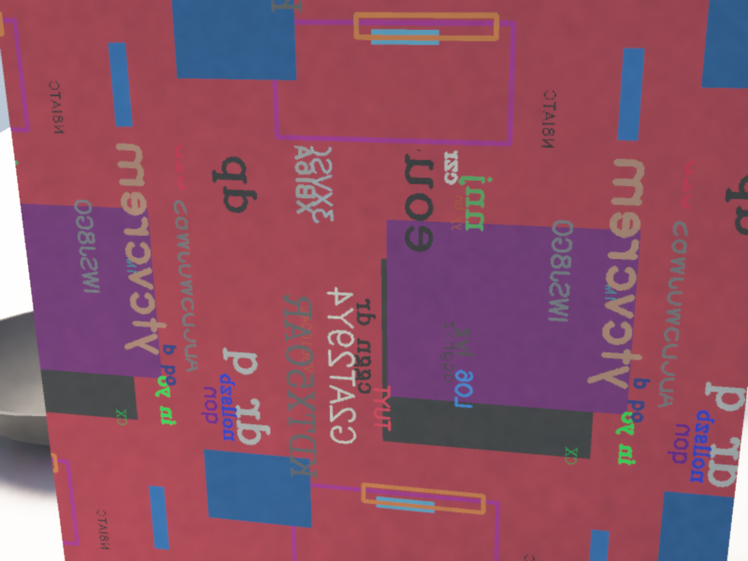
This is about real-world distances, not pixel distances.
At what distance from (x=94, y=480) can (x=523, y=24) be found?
0.668 feet

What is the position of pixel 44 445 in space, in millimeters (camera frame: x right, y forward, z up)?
(-183, 570, -92)

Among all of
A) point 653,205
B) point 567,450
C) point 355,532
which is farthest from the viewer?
point 355,532

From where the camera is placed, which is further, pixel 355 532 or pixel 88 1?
pixel 355 532

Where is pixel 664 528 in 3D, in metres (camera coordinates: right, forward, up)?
(0.087, 0.308, -0.075)

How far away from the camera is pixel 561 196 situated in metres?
0.282

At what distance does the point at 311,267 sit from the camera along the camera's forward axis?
0.304m

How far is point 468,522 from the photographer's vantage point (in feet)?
1.052

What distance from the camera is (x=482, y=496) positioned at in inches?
12.47

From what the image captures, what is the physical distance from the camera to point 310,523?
33.3 cm

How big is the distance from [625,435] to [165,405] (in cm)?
14.4

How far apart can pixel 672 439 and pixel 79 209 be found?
190mm

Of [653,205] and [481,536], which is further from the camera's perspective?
[481,536]

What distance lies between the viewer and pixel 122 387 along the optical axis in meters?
0.331

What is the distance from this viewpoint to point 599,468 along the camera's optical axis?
1.004 ft

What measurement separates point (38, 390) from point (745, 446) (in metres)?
0.415

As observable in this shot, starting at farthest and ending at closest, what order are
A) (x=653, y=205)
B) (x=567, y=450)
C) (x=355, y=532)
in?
(x=355, y=532) > (x=567, y=450) > (x=653, y=205)

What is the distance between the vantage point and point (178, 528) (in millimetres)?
344

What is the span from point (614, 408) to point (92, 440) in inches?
6.67

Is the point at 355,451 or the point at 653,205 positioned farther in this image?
the point at 355,451

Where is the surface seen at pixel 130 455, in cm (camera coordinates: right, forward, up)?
(-8.0, 33.8, -5.8)

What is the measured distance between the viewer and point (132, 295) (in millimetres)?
319
